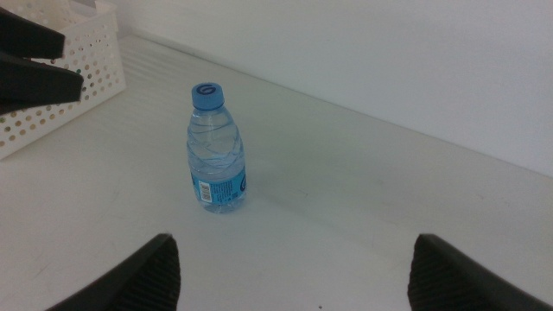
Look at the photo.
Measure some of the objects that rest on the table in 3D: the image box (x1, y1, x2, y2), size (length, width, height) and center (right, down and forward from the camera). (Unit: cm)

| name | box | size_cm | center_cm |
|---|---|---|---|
| blue plastic water bottle | [188, 83, 246, 213] | [5.1, 4.8, 16.4] | [-6.7, 0.5, 44.1] |

